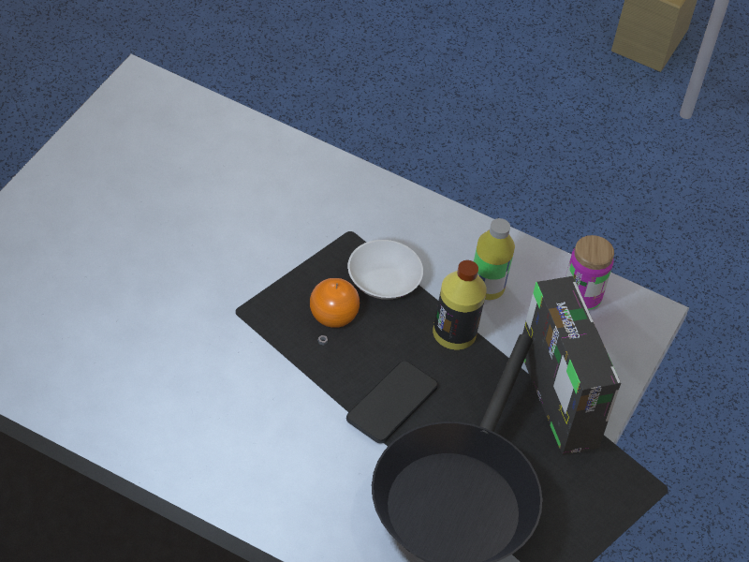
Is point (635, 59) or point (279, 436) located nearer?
point (279, 436)

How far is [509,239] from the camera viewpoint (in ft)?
8.94

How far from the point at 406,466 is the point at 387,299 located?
295mm

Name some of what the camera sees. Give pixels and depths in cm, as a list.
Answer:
- jar (592, 268): 272.4 cm
- phone (391, 402): 264.4 cm

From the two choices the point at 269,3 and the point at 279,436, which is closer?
the point at 279,436

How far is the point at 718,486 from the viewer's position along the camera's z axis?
135.12 inches

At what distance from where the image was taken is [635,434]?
11.457ft

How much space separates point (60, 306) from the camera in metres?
2.71

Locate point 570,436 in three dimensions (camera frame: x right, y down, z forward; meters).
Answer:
(0.281, 0.224, 2.590)

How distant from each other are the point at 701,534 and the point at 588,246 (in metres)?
0.86

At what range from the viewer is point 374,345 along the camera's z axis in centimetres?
271.9

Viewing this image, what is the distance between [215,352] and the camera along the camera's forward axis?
8.802 feet

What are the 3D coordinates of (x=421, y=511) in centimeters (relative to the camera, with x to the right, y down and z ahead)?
(6.6, 32.4, 253.3)

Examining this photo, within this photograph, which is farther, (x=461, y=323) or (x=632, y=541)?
(x=632, y=541)

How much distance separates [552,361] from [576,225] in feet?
4.14

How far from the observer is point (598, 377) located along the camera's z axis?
2.52m

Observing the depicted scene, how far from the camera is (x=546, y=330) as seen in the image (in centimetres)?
260.8

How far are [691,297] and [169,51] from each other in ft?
4.20
